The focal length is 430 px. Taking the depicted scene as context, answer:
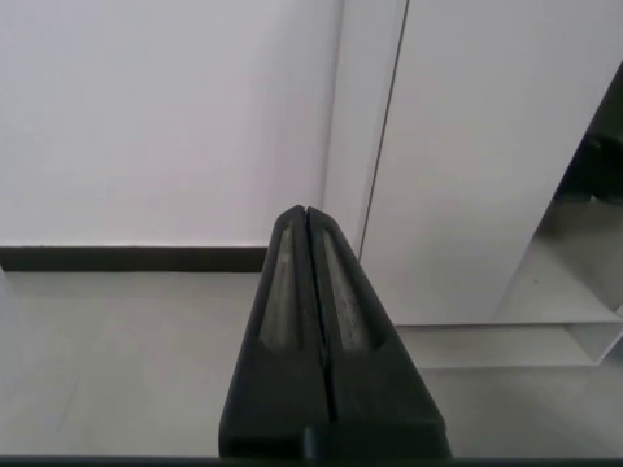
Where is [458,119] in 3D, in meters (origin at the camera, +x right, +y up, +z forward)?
(0.121, 0.094, 0.363)

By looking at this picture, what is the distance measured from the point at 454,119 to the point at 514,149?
0.066m

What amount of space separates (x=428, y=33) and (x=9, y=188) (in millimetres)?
561

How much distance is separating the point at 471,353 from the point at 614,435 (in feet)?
0.577

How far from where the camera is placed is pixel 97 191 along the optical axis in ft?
1.857

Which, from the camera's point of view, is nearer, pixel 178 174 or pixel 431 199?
pixel 431 199

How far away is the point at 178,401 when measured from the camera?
1.621 feet

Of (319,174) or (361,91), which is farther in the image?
(319,174)

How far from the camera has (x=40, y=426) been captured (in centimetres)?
44.7

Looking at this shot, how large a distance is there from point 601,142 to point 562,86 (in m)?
0.203

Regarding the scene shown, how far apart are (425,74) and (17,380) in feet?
1.841

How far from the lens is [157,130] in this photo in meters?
0.525

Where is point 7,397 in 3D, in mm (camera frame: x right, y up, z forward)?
(-362, -196, 465)

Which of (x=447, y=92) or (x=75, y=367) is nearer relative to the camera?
(x=447, y=92)

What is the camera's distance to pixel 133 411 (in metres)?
0.476

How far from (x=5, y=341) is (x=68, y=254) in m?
0.149

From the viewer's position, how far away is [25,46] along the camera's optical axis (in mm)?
457

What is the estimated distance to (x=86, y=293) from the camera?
0.598 metres

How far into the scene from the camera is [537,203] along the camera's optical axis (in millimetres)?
424

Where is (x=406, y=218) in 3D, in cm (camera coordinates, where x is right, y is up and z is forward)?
(9.0, 1.4, 41.7)

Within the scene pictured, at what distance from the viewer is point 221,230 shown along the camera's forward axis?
2.065ft
